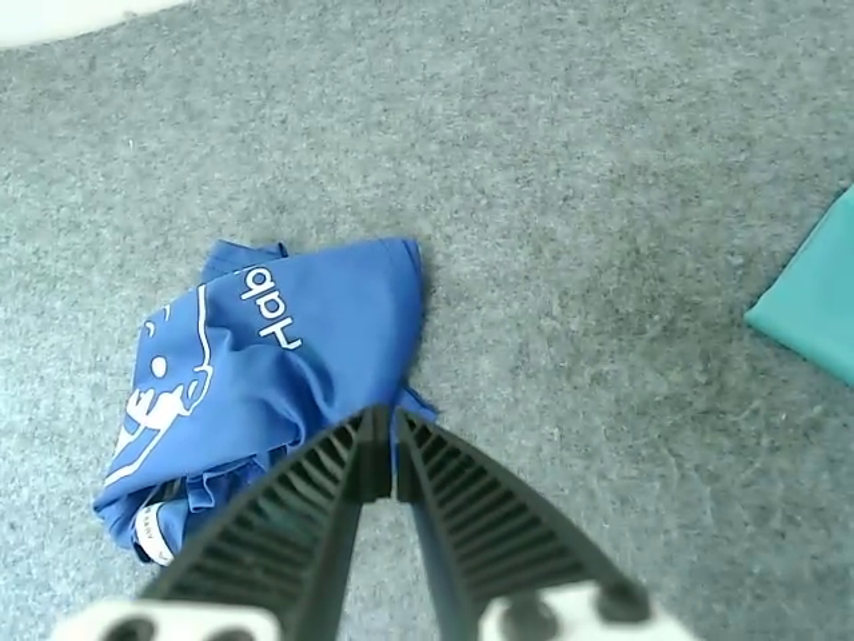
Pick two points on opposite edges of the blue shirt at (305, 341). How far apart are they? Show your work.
Real size ≈ 19.2 cm
Opposite edges: (116, 444), (424, 278)
Size in pixels = √((424 − 116)² + (444 − 278)²) = 350 px
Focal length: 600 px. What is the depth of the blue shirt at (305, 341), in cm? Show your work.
Distance from the camera = focal length × real size ÷ size in pixels = 600 × 19.2 ÷ 350 = 32.9 cm
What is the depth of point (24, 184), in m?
0.443
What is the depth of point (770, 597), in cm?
27.3
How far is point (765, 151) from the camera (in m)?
0.327
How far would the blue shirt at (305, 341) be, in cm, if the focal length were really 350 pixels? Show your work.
Distance from the camera = focal length × real size ÷ size in pixels = 350 × 19.2 ÷ 350 = 19.2 cm
